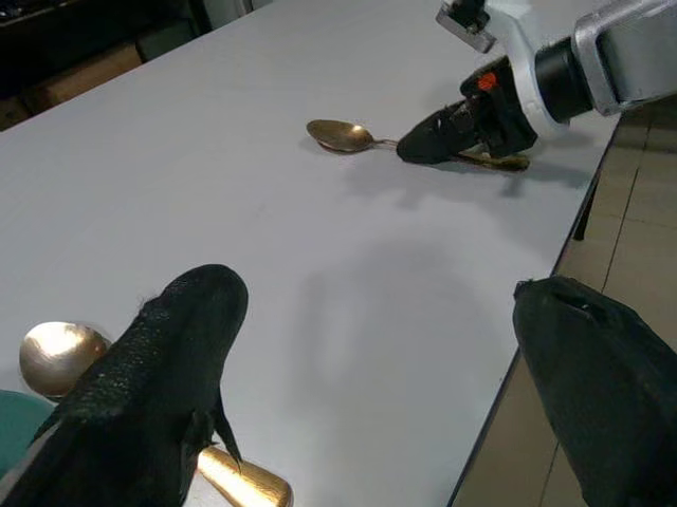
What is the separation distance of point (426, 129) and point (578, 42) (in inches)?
4.38

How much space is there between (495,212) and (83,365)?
257mm

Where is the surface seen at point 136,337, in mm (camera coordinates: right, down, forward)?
(-32, 13, 67)

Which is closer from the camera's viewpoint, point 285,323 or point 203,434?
point 203,434

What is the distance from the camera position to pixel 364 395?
207mm

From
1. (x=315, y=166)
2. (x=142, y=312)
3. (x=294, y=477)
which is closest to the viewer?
(x=142, y=312)

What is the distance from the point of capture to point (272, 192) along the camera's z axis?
1.109 feet

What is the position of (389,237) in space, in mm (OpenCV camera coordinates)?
(31, -11, 279)

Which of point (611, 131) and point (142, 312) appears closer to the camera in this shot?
point (142, 312)

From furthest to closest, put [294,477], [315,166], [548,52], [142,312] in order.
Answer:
1. [315,166]
2. [548,52]
3. [294,477]
4. [142,312]

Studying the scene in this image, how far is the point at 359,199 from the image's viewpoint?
1.025ft

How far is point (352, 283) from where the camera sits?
0.257 metres

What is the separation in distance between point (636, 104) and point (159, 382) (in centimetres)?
26.8

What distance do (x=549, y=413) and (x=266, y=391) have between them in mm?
156

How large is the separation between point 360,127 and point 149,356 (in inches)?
13.33

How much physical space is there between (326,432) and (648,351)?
0.513 feet

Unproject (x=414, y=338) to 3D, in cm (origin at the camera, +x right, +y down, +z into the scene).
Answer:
(3.8, 4.4, 22.4)

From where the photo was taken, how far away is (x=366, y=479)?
0.593 ft

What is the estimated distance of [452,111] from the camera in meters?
0.298

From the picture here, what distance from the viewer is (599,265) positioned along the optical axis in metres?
1.026

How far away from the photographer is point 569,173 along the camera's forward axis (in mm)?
286

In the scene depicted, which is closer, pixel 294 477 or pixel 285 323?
pixel 294 477

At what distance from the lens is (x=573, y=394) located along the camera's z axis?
7.7cm
